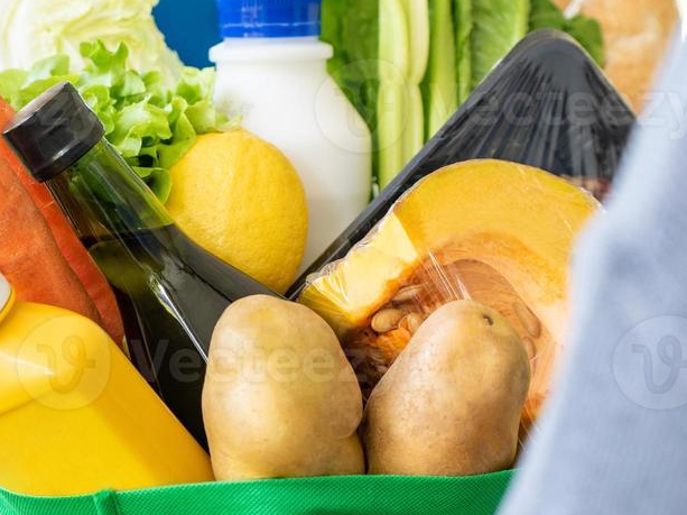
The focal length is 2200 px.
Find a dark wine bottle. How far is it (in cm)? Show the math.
Pixel: (132, 249)
Edge pixels: (44, 94), (204, 443)
Apparent span = sqrt((204 - 44)^2 + (443 - 94)^2) = 384 px
Actual span: about 16.7 cm
Depth = focal length * actual span / apparent span = 2200 * 16.7 / 384 = 95.7 cm
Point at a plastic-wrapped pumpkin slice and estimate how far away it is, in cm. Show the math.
Pixel: (461, 260)
Edge pixels: (319, 313), (596, 211)
Apparent span = sqrt((596 - 319)^2 + (313 - 211)^2) = 295 px
Actual span: about 12.7 cm
Depth = focal length * actual span / apparent span = 2200 * 12.7 / 295 = 94.7 cm
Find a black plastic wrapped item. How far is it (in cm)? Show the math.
Pixel: (519, 128)
Edge pixels: (288, 293), (607, 82)
Apparent span = sqrt((607 - 288)^2 + (293 - 82)^2) = 382 px
Actual span: about 17.6 cm
Depth = focal length * actual span / apparent span = 2200 * 17.6 / 382 = 101.4 cm
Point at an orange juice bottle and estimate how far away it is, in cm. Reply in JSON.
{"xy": [42, 391], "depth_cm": 87.7}
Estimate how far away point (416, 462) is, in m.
0.876
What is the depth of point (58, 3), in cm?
105.0
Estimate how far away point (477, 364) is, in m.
0.861
